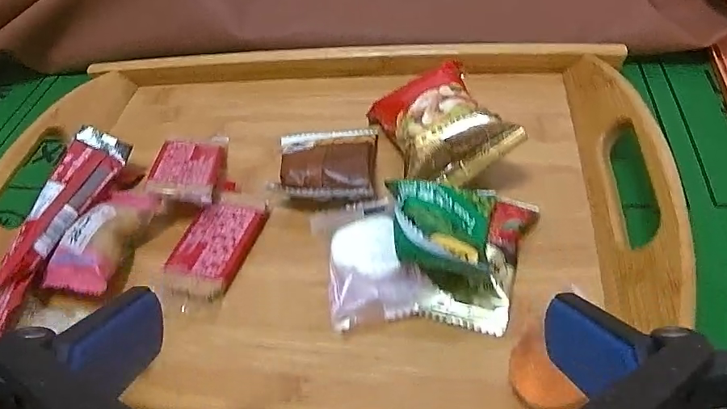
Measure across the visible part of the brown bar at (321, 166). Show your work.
Real size ≈ 4.8 cm
Edge pixels: (280, 166), (376, 166)
Size in the image = 376 - 280 = 96 px
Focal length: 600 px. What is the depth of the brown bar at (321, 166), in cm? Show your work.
Distance from the camera = focal length × real size / size in the image = 600 × 4.8 / 96 = 30.0 cm
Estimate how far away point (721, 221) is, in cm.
27.1
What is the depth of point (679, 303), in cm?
20.0
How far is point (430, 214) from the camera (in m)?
0.23
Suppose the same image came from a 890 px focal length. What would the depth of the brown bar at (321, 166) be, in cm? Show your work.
Distance from the camera = focal length × real size / size in the image = 890 × 4.8 / 96 = 44.5 cm
